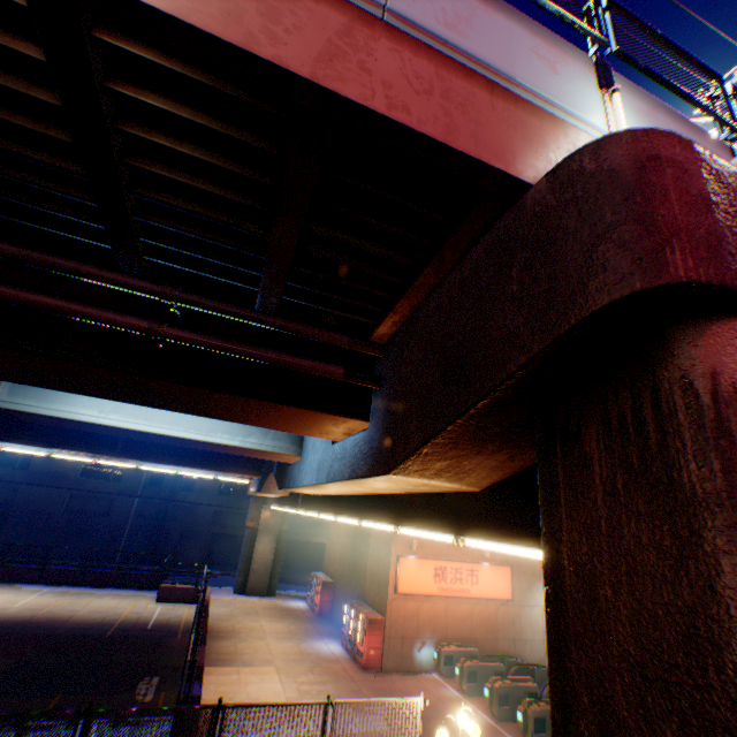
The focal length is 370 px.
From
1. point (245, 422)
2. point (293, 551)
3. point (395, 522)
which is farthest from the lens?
point (293, 551)

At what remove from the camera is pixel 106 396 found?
615cm

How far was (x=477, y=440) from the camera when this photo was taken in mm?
3848

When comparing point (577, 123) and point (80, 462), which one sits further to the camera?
point (80, 462)

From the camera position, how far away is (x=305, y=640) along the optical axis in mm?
18953

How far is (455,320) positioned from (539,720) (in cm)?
1540

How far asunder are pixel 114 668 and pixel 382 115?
1953 cm

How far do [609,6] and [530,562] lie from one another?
907 inches

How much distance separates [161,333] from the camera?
4.70m

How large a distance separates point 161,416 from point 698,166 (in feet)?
35.1

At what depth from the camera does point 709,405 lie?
212 cm

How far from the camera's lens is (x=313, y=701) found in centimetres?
862

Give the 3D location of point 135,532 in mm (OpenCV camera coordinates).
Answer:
(-22326, 15711, 35281)

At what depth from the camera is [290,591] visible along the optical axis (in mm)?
30406

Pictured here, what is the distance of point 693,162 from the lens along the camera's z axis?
100 inches

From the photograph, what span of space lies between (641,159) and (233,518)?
42631 mm

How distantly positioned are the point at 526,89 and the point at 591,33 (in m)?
1.60

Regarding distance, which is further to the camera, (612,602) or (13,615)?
(13,615)

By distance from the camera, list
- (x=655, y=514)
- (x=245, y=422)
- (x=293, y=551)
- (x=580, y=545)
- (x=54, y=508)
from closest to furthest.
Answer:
(x=655, y=514), (x=580, y=545), (x=245, y=422), (x=54, y=508), (x=293, y=551)

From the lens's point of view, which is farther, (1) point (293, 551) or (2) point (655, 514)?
(1) point (293, 551)

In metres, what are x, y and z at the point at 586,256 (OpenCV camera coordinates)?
(1.46, -0.75, 2.46)

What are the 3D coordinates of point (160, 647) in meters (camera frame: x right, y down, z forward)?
(-9.02, 12.12, 16.00)

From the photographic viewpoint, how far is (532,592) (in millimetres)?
20156
